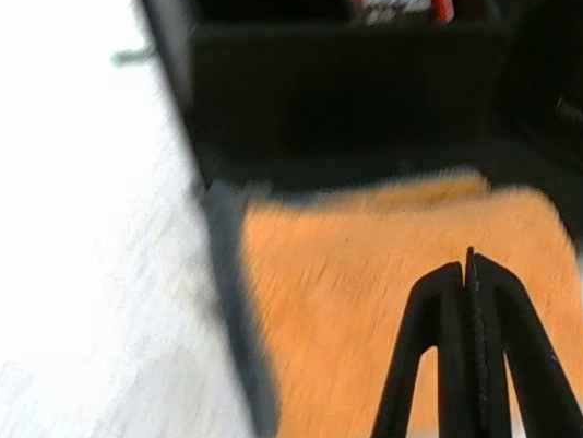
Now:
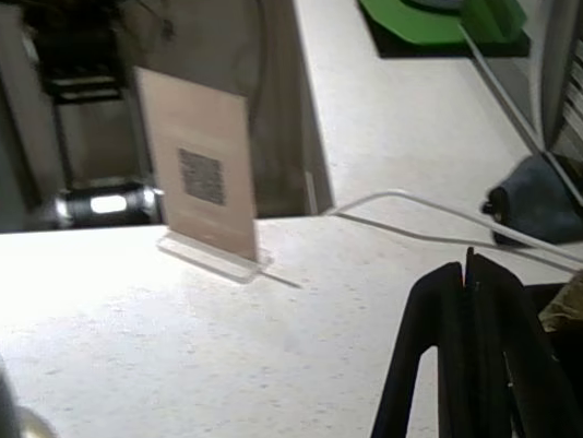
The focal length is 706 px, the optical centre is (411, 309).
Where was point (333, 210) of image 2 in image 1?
out of view
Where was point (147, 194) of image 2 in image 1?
out of view
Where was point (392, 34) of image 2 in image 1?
out of view
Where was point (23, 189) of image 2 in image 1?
out of view
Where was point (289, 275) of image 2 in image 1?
out of view
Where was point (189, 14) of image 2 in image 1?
out of view
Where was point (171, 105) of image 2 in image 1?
out of view
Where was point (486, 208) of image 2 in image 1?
out of view
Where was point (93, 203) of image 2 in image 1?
out of view
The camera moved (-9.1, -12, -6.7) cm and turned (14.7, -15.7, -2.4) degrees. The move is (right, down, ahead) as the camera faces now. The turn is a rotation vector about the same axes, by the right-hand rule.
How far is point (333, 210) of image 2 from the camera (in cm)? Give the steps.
Same point in image 1: out of view, so can't triangulate
Estimated depth ≈ 69.0 cm
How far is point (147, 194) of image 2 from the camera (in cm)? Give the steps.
Same point in image 1: out of view, so can't triangulate
Estimated depth ≈ 136.1 cm
